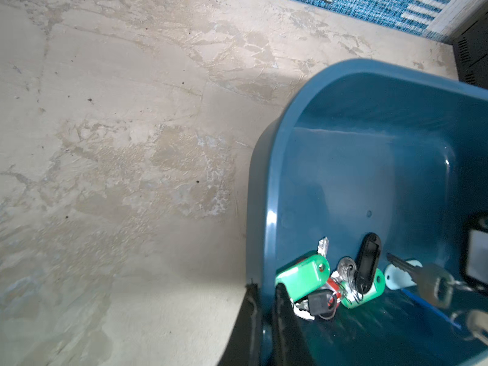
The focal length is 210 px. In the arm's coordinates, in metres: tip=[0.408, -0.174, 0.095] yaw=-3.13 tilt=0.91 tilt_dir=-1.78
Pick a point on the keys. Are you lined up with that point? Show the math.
Keys: pixel (333, 285)
Going straight down, the gripper lands at: (242, 285)
Error right in the image ≈ 0.074 m
Error up in the image ≈ -0.001 m
Image right, in the arm's axes = (cos(yaw), sin(yaw)) = (cos(-3.13), sin(-3.13)) = (-1.000, -0.012)
Image up, in the arm's axes = (-sin(yaw), cos(yaw)) = (0.012, -1.000)
Move = error right × image right + error up × image up = 0.074 × (-1.000, -0.012) + (-0.001) × (0.012, -1.000) = (-0.074, 0.000) m
Goal = tip + move = (0.408, -0.174) + (-0.074, 0.000) = (0.334, -0.174) m
Distance to move = √((-0.074)² + 0.000²) = 0.074 m
Lined up (within 0.02 m)? 0.074 ≥ 0.02, so no
